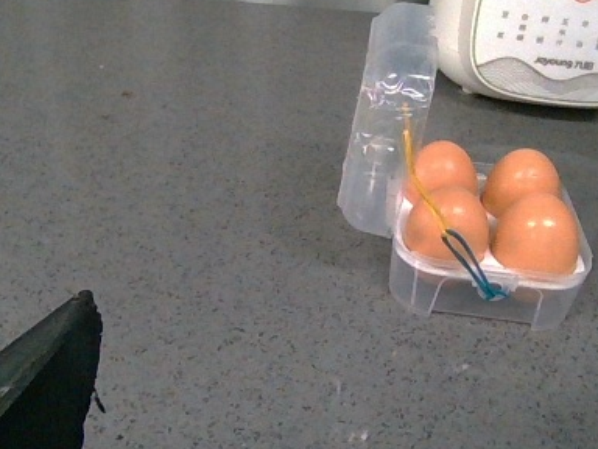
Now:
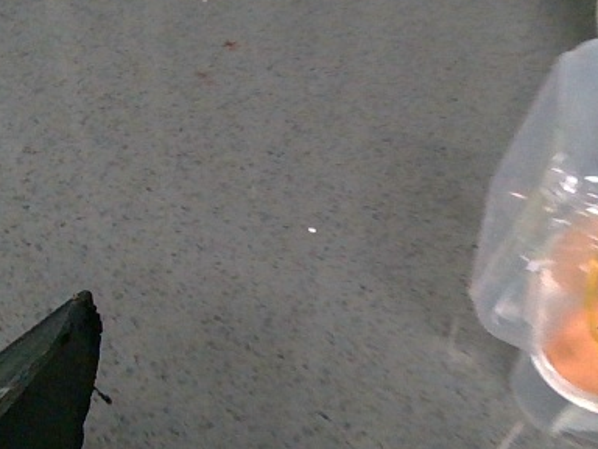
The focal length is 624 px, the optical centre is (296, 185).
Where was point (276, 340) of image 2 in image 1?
[193, 286]
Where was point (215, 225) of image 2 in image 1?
[131, 217]
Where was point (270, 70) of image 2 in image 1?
[164, 109]
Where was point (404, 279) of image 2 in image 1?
[295, 233]
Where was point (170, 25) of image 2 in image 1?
[71, 86]
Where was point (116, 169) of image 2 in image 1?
[36, 189]
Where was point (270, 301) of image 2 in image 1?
[185, 261]
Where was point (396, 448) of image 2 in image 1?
[302, 341]
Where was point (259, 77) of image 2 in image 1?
[155, 114]
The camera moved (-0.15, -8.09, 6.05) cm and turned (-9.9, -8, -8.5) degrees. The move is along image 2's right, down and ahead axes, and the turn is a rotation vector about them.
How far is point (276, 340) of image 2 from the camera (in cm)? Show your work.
Match in image 1: (193, 286)
Lens distortion: small
Corrected for the turn = (193, 286) rotated by (9.9, 8, 8.5) degrees = (276, 167)
Parallax in y = 167 − 340 = -173 px
Pixels from centre = 167 − 185 = -18 px
Depth = (focal length × move down − pixels from centre × move ahead) ÷ parallax = (624 × (-8.09) − (-18) × 6.05) ÷ (-173) = (-5048.16 − (-108.9)) ÷ (-173) = -4939.26 ÷ (-173) = 28.6 cm
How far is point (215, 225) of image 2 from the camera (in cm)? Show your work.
Match in image 1: (131, 217)
Lens distortion: small
Corrected for the turn = (131, 217) rotated by (9.9, 8, 8.5) degrees = (225, 92)
Parallax in y = 92 − 225 = -133 px
Pixels from centre = 92 − 185 = -93 px
Depth = (focal length × move down − pixels from centre × move ahead) ÷ parallax = (624 × (-8.09) − (-93) × 6.05) ÷ (-133) = (-5048.16 − (-562.65)) ÷ (-133) = -4485.51 ÷ (-133) = 33.7 cm
